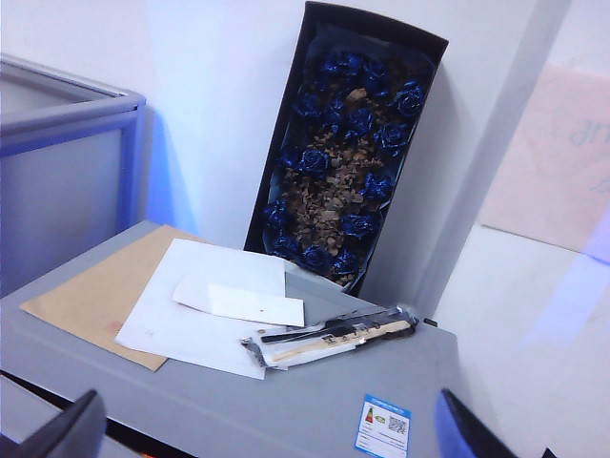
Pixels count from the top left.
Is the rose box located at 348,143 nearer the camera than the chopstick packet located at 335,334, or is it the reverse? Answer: the chopstick packet
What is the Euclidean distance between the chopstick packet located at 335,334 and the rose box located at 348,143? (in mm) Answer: 347 millimeters
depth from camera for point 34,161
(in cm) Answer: 61.1 centimeters
